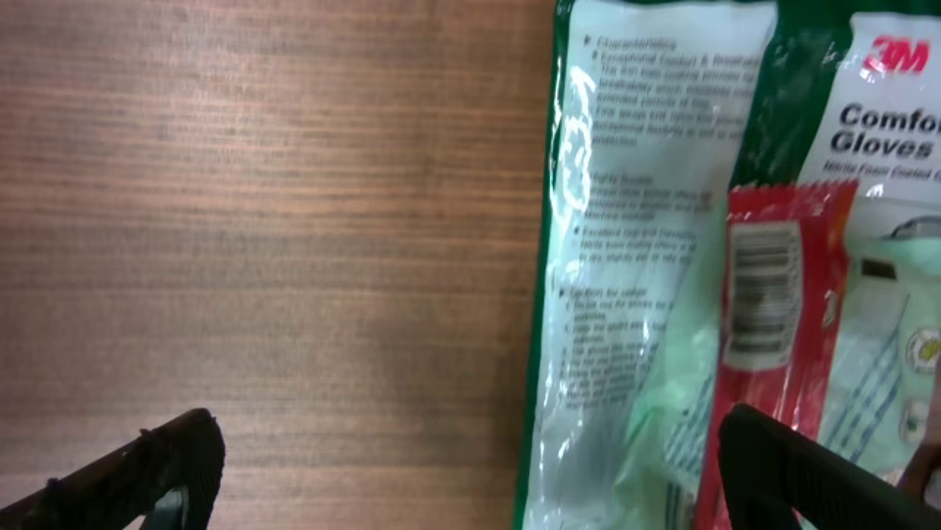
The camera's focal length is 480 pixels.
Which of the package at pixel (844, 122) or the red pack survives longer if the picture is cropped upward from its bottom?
the package
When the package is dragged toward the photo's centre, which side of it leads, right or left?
left
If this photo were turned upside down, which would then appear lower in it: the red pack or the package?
the package
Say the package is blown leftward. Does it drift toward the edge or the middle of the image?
the middle
